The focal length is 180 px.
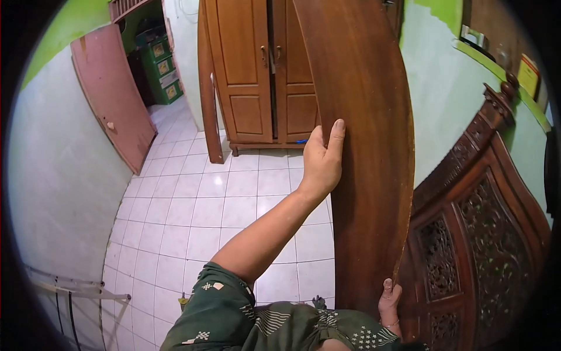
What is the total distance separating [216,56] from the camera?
1.028 meters

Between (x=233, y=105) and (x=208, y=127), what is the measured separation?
34.7cm

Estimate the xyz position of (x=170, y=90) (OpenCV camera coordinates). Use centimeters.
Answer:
(-206.4, -149.3, 256.4)

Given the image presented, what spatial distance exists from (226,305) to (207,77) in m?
1.549

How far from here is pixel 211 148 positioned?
1.620 meters

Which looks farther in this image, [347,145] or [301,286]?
[301,286]

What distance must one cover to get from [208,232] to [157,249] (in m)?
0.491

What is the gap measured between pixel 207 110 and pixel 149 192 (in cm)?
101.6

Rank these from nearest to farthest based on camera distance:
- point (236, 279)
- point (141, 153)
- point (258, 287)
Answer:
point (236, 279), point (258, 287), point (141, 153)

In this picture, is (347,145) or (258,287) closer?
(347,145)

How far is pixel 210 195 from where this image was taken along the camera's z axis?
1505 mm

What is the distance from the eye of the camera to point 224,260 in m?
0.261

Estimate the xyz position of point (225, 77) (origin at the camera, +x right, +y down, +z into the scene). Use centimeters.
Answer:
(-44.0, -71.0, 116.0)

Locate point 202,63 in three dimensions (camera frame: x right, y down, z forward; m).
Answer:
(-0.662, -0.882, 1.150)

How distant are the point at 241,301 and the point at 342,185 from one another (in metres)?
0.240

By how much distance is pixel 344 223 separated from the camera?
0.298 meters

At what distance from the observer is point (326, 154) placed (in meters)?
0.249

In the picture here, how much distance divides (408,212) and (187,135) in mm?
2352

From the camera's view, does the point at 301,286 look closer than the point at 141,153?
Yes

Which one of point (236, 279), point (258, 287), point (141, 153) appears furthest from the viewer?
point (141, 153)

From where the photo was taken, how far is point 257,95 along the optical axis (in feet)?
4.090

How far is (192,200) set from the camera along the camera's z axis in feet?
4.753

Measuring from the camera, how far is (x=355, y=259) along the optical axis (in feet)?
1.031
